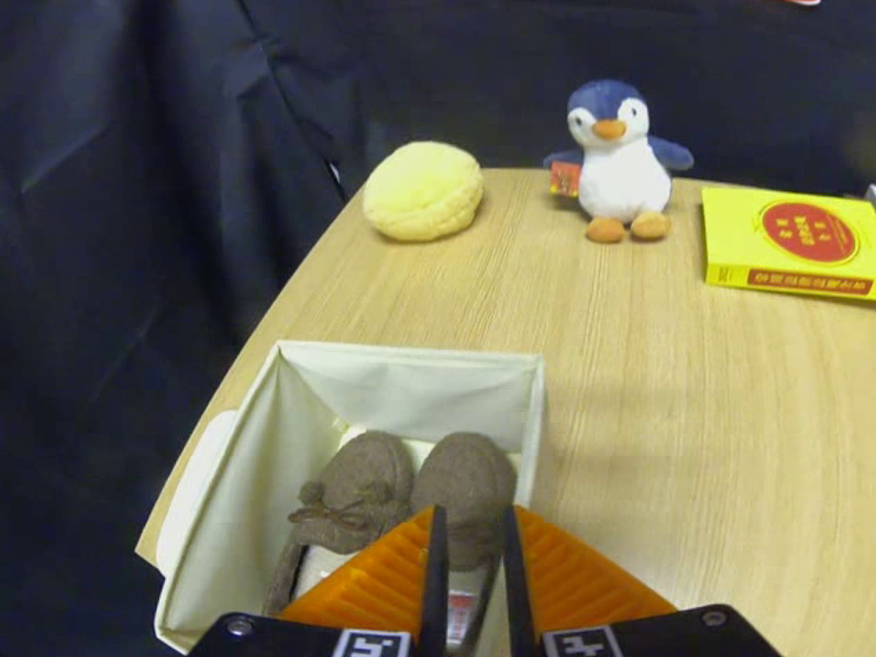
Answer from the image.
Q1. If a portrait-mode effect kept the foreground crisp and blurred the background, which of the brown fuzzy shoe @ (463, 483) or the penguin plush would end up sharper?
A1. the brown fuzzy shoe

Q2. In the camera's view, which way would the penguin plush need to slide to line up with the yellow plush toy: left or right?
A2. left

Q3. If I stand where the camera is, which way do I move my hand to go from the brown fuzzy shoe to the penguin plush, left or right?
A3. right

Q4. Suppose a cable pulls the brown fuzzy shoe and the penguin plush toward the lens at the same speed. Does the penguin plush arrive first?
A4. no

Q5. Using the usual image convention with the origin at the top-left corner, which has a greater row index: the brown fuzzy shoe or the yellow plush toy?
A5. the brown fuzzy shoe

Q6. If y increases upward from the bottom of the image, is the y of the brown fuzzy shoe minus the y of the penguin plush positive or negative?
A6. negative

